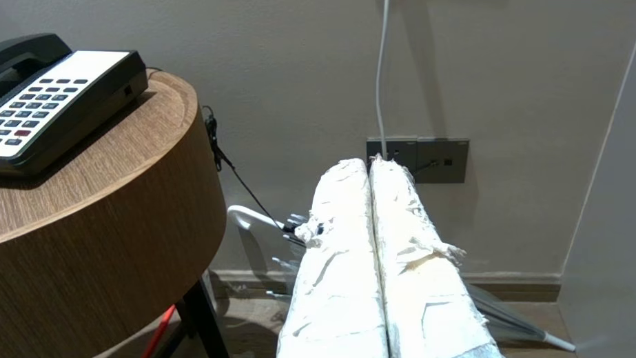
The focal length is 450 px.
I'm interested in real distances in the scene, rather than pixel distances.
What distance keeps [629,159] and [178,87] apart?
65.0 centimetres

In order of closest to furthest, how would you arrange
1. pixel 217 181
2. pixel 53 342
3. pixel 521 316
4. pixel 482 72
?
pixel 53 342 < pixel 217 181 < pixel 482 72 < pixel 521 316

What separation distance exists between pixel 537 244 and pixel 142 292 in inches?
29.87

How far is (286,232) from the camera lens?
876mm

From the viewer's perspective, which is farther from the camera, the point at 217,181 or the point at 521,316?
the point at 521,316

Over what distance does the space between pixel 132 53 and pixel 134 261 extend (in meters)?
0.26

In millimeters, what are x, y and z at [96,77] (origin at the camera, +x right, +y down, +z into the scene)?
(-239, -108, 487)

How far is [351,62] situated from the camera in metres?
0.70

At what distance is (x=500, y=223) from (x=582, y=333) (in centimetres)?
25.3

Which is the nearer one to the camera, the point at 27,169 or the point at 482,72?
the point at 27,169

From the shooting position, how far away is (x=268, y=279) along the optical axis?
39.78 inches

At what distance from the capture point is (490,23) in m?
0.64

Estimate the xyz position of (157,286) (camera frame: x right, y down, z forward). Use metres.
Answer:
(-0.161, 0.108, 0.442)

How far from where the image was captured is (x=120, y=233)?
39.0 cm

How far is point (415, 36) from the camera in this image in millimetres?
663

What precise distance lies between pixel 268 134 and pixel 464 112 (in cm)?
33.4

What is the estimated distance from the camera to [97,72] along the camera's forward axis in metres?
0.50

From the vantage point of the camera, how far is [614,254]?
2.272ft

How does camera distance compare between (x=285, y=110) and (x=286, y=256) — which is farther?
(x=286, y=256)

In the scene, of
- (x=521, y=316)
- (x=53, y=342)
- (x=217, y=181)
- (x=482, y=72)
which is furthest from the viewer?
(x=521, y=316)

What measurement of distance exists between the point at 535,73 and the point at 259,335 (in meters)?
0.73

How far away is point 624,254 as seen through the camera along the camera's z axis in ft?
2.17

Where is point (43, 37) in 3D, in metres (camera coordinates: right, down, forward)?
(-0.320, -0.164, 0.530)
